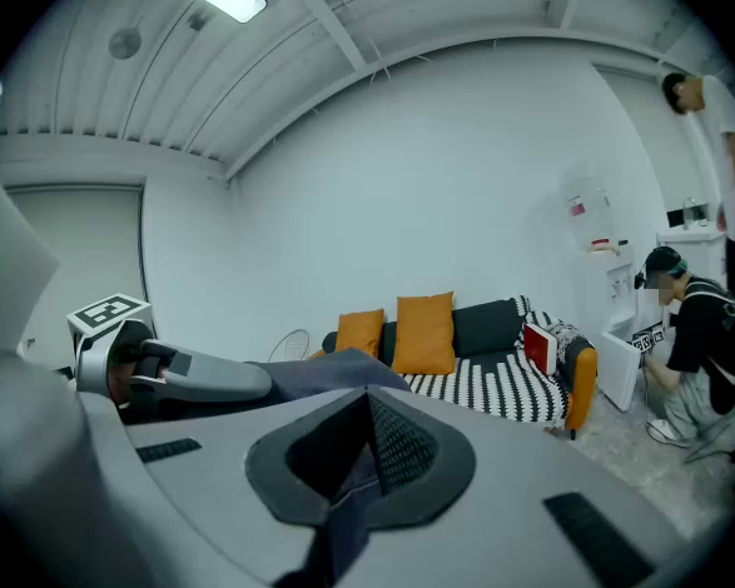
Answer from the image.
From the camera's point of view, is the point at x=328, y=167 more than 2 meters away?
No.
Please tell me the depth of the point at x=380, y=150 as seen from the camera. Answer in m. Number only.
1.3
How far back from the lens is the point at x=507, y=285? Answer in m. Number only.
1.1
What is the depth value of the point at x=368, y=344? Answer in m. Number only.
1.2
